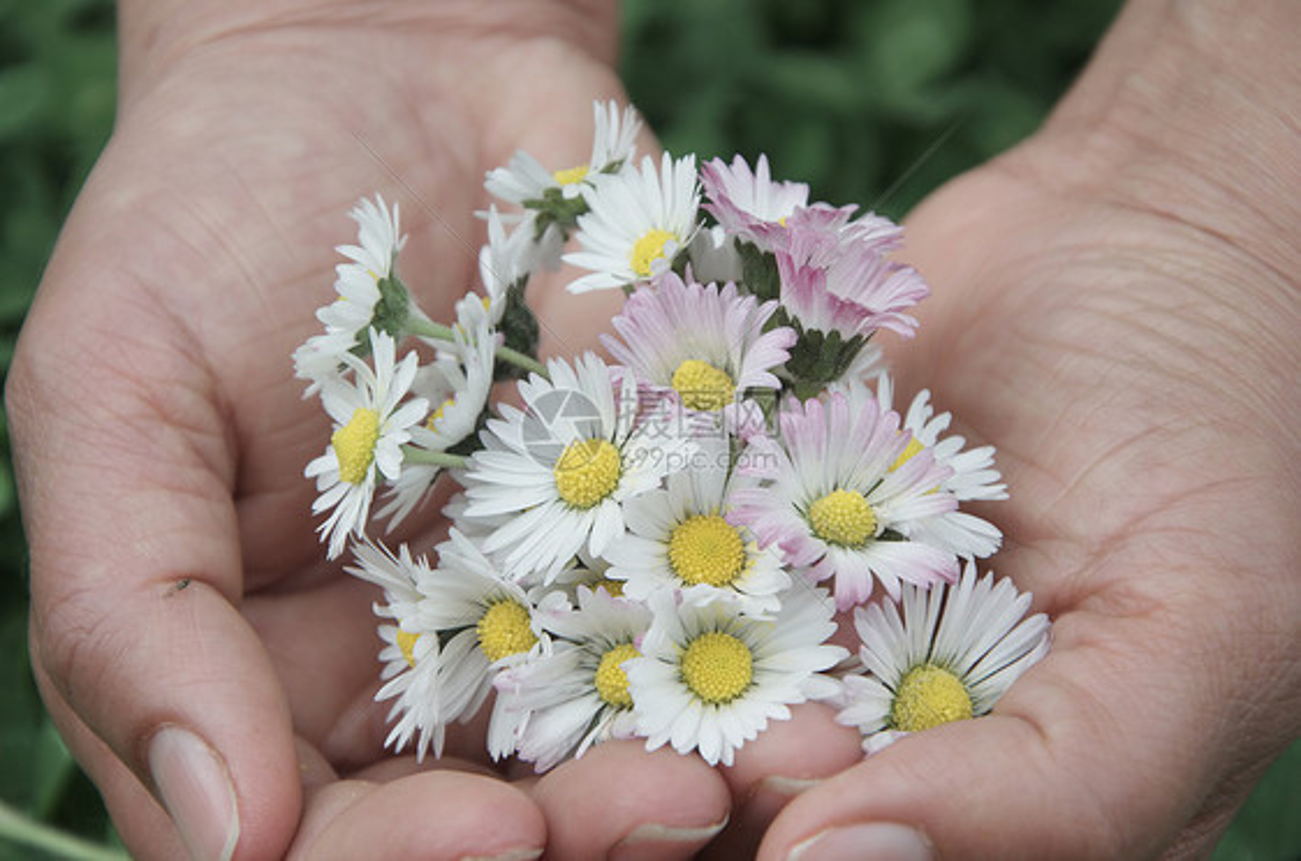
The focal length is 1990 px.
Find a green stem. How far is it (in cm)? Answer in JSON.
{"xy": [450, 339], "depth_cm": 23.7}
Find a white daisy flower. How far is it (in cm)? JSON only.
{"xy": [568, 466], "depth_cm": 22.2}
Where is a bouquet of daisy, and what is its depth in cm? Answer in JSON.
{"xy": [656, 473], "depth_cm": 21.5}
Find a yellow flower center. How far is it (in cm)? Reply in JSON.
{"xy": [929, 700], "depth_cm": 22.0}
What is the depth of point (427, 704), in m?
0.223
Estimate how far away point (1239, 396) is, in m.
0.235
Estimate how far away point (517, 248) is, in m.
0.241
